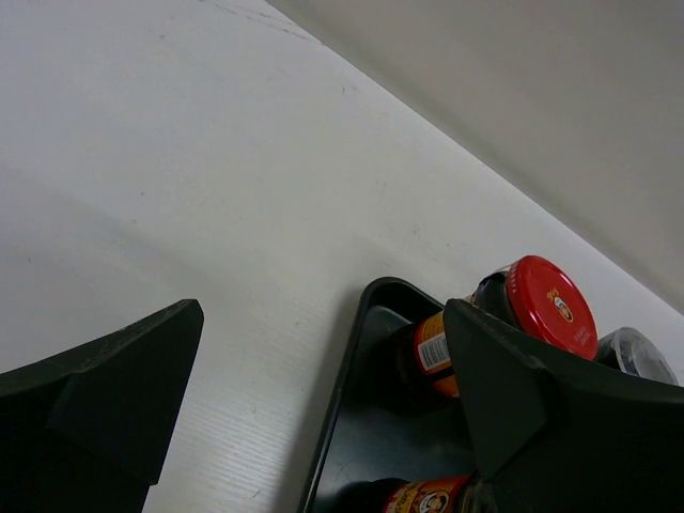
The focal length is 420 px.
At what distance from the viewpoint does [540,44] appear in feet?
1.58

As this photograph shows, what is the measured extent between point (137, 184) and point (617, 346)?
1.084 feet

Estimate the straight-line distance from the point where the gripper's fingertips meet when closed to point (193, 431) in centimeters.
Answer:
13.4

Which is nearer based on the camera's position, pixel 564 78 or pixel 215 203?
pixel 215 203

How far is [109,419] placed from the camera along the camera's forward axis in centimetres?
9.1

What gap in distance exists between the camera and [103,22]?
0.34m

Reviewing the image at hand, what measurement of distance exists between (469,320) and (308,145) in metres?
0.31

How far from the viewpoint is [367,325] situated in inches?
13.01

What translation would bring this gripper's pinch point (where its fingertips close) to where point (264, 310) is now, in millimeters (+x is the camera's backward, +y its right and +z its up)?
(-140, -44, -17)

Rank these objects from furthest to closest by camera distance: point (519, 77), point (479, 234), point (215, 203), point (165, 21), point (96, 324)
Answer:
point (519, 77), point (479, 234), point (165, 21), point (215, 203), point (96, 324)

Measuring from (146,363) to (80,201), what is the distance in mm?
198

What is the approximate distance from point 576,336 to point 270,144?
0.28 m

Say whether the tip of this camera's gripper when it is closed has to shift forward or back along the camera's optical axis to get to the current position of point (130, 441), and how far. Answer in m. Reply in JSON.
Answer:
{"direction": "back", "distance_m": 0.049}

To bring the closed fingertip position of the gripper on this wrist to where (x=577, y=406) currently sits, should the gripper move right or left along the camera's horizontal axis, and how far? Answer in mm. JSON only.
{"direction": "right", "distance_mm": 45}

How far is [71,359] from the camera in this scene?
3.57 inches

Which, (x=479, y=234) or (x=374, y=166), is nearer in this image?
(x=374, y=166)

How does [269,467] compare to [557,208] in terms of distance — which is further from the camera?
[557,208]

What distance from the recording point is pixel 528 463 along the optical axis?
0.280 feet

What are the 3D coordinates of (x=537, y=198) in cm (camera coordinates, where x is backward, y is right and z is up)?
(-62.9, 30.8, 9.7)

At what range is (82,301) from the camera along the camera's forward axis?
233 mm

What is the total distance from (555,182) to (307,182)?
16.58 inches

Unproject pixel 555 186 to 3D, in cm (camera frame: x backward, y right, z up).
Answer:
(-61.2, 32.7, 11.2)

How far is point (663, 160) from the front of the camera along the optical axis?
54.4 cm

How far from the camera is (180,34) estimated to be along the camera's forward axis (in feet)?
1.26

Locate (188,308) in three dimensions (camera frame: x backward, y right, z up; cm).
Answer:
(-14.0, -4.9, -1.5)

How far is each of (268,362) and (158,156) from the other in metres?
0.17

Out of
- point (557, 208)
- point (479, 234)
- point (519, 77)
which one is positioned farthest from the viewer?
point (557, 208)
